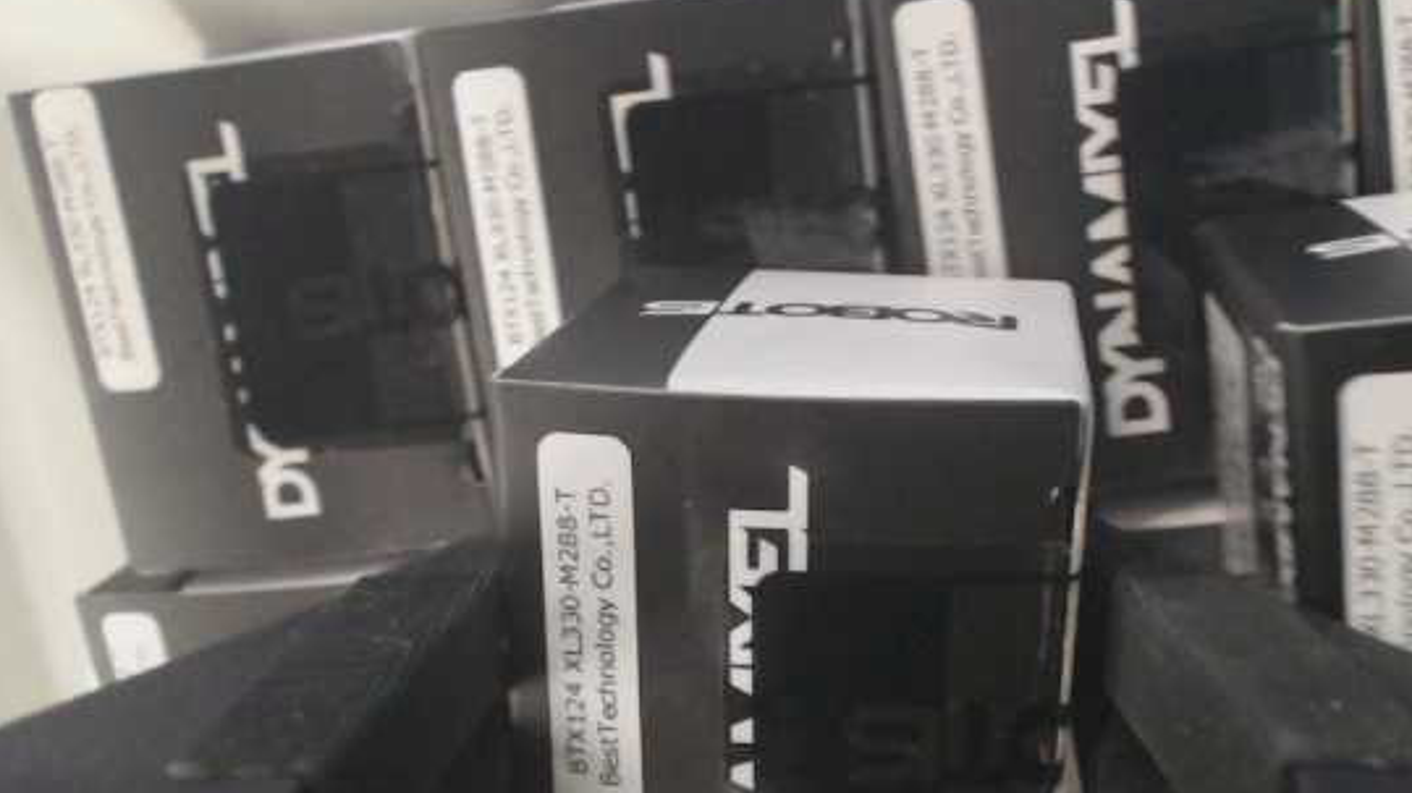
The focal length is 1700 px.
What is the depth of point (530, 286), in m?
0.19
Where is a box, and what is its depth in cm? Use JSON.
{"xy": [1096, 90], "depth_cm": 17.4}
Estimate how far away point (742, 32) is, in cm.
17.7
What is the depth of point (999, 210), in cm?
17.9
